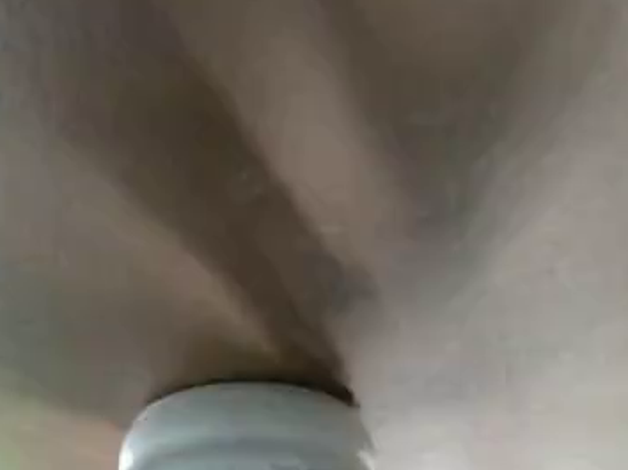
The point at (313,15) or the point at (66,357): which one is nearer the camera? The point at (313,15) is nearer.
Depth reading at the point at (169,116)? That's 8.4 centimetres.
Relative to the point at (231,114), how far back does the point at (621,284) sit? 3.8 centimetres more distance.
